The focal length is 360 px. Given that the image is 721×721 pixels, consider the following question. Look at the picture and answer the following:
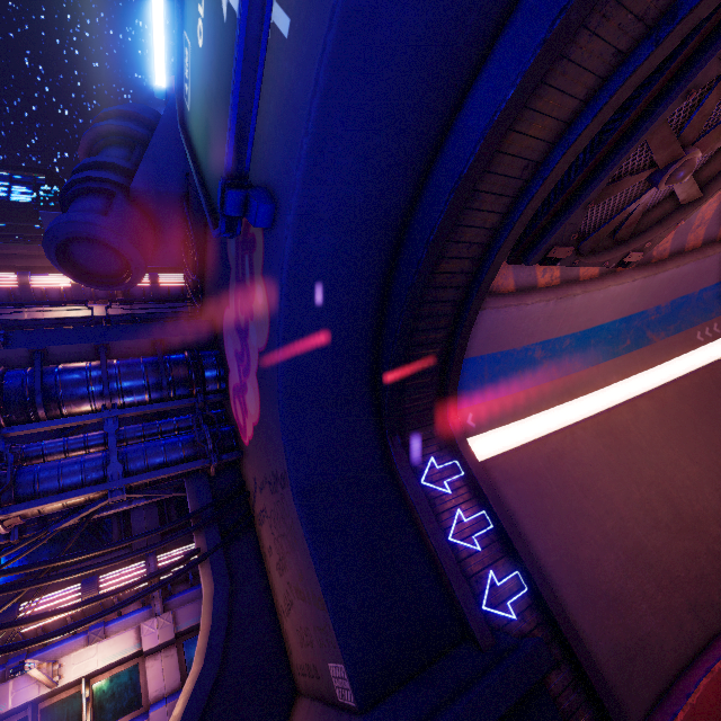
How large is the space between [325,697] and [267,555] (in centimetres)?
371

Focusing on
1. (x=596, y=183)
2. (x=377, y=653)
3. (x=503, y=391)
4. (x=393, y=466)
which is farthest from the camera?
(x=503, y=391)

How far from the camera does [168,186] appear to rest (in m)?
11.8

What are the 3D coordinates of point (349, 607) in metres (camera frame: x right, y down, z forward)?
(-0.21, 4.75, 6.93)

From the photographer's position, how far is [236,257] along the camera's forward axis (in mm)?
9367

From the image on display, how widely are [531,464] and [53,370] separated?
48.0ft

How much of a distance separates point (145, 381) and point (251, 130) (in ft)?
28.1

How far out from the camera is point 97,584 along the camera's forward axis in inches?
435

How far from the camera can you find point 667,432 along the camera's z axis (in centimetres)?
1338

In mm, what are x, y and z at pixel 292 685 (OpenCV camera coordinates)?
(-1783, 8501, 9430)

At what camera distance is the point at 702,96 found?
716 cm

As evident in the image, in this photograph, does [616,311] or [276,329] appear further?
[616,311]

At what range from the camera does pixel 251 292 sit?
28.0ft

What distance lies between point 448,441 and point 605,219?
728 cm

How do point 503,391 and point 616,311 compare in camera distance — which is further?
point 616,311

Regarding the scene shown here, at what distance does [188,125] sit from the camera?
9.34 meters

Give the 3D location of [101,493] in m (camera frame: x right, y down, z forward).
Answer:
(-7.23, 3.73, 10.08)

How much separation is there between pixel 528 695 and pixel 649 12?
11437 mm

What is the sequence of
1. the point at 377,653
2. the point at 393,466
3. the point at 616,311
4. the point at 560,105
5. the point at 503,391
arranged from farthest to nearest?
the point at 616,311
the point at 503,391
the point at 393,466
the point at 377,653
the point at 560,105

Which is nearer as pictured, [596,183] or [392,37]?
[392,37]

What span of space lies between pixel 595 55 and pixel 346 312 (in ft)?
19.2

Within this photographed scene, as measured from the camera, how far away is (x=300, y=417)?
8117 mm

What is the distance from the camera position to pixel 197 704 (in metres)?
8.44
